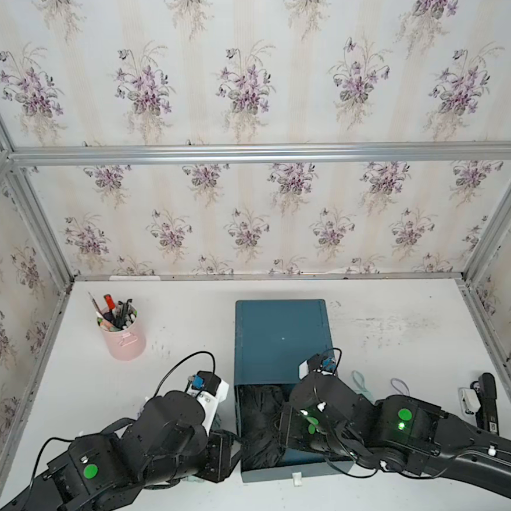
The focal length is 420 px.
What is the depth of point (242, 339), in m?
0.80
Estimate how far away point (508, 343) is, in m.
1.12
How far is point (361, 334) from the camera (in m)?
1.11
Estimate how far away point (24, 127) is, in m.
0.93
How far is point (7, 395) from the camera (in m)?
0.99
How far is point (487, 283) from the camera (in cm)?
121.1
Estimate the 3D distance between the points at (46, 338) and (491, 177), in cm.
122.1
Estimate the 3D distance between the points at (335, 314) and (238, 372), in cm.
45.9
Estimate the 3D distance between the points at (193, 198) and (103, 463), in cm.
77.4
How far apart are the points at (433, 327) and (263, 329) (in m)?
0.54
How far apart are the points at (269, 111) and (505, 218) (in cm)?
67.1
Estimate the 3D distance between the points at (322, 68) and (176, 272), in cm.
65.7
